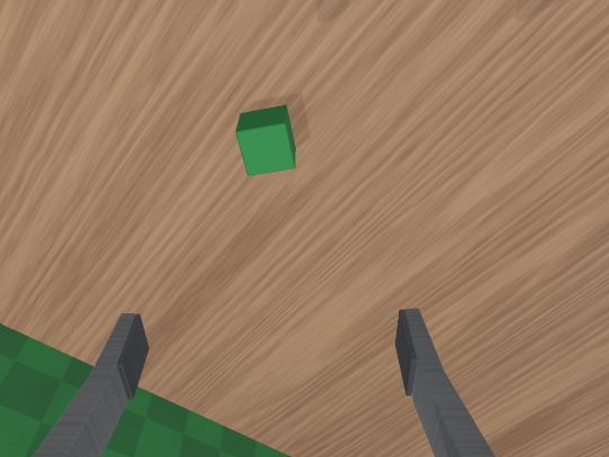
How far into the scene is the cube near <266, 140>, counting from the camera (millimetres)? About 292 mm.
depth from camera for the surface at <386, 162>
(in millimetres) About 332 mm.
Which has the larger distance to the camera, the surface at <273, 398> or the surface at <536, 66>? The surface at <273, 398>.
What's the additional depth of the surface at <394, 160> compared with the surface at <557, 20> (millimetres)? About 47 mm.
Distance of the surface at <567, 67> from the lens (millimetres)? About 298 mm.
